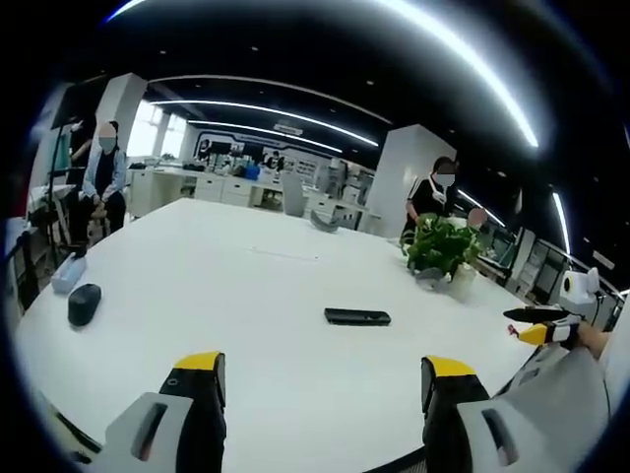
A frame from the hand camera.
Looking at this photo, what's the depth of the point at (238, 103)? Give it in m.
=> 3.28 metres.
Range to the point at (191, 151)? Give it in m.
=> 4.19 metres.
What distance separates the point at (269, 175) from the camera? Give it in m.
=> 3.04 metres.
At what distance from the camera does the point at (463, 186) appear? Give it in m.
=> 3.39 metres.
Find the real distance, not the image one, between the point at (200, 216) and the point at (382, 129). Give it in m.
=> 4.00 metres.
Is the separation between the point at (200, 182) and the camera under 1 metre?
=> No.
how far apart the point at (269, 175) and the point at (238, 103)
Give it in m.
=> 2.18 metres.
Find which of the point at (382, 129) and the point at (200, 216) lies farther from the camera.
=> The point at (382, 129).
